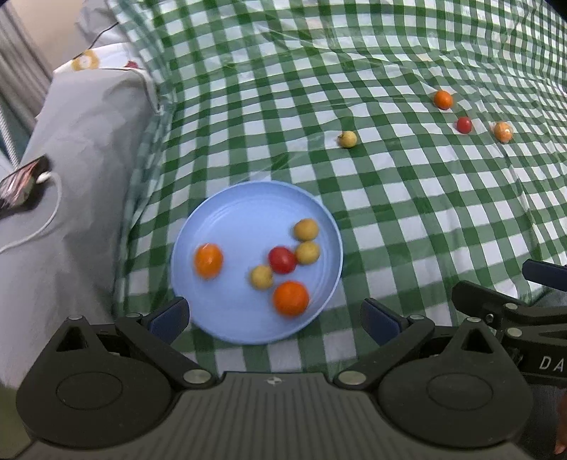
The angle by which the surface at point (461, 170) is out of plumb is 90°.
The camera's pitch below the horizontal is 63°.
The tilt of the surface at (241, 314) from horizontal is 5°.
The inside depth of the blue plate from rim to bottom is 19 mm.
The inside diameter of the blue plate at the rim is 186 mm.
